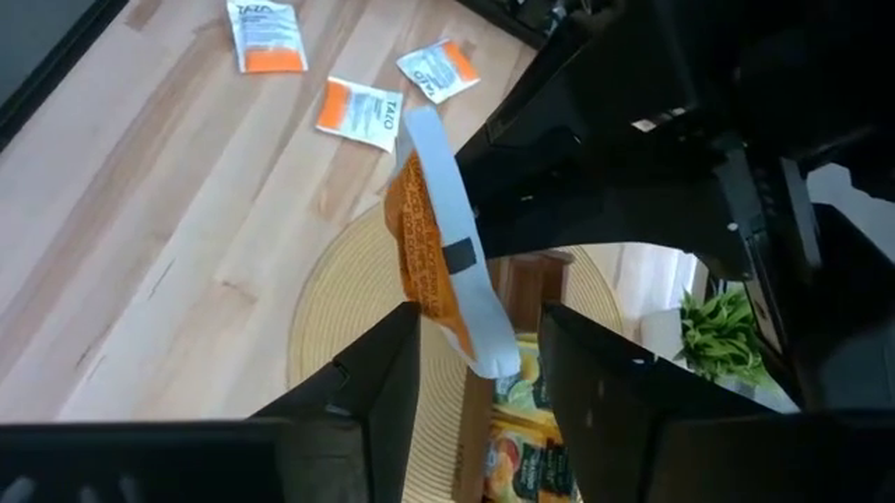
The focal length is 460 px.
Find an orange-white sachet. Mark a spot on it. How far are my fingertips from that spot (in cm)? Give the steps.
Where the fingertips would meet: at (489, 324), depth: about 10.9 cm
Orange-white sachet: at (262, 20), depth: about 46.2 cm
Ahead = object depth - fingertip depth = 46.2 - 10.9 = 35.3 cm
Right of the fingertips: about -19.7 cm
Down from the fingertips: about -25.0 cm
Distance = sqrt(ahead^2 + right^2 + down^2) = sqrt(35.3^2 + (-19.7)^2 + (-25.0)^2) = 47.5 cm
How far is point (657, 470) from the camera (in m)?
0.063
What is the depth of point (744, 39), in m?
0.085
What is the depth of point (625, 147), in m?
0.111
